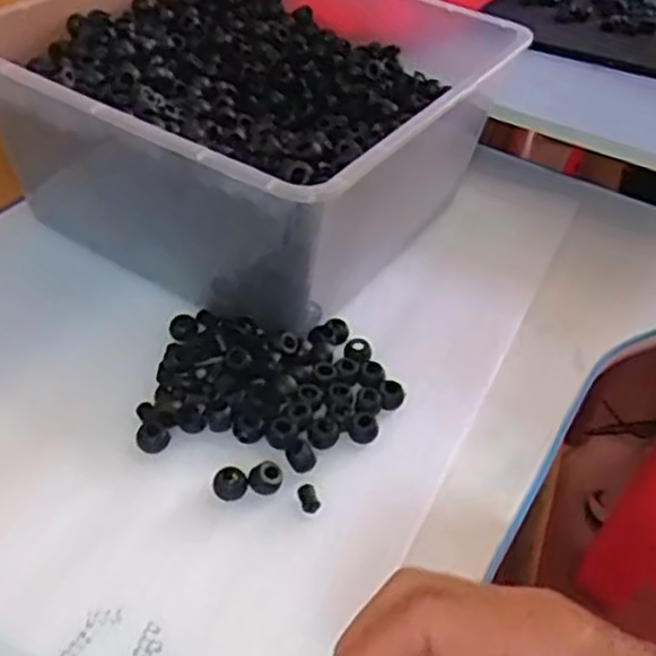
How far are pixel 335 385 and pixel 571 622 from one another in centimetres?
23.6

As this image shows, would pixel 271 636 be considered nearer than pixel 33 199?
Yes

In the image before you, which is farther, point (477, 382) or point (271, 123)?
point (271, 123)

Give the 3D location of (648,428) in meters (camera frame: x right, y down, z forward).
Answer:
(0.558, 0.174, 1.365)

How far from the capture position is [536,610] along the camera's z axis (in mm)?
266

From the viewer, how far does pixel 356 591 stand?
0.39 meters

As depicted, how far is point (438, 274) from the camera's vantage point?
1.915 ft

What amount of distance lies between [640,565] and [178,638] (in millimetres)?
819

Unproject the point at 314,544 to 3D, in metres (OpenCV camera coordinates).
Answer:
(-0.007, 0.110, 0.402)

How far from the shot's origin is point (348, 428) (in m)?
0.45

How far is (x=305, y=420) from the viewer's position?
0.45m

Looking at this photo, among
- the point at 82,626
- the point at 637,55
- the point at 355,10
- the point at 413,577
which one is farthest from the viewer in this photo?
the point at 637,55

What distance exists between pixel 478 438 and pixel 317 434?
0.10m

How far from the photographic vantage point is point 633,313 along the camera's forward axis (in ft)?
2.19

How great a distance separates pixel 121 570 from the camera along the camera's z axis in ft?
1.25

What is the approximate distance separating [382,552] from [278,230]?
0.18m

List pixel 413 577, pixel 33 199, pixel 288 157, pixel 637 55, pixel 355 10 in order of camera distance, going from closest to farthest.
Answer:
pixel 413 577, pixel 288 157, pixel 33 199, pixel 355 10, pixel 637 55

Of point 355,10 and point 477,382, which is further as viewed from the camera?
point 355,10

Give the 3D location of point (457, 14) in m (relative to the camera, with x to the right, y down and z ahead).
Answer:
(0.101, -0.244, 0.597)

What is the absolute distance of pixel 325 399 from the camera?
0.47 meters

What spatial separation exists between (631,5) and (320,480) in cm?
74.3

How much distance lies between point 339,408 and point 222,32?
348 millimetres

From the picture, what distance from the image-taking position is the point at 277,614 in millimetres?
374
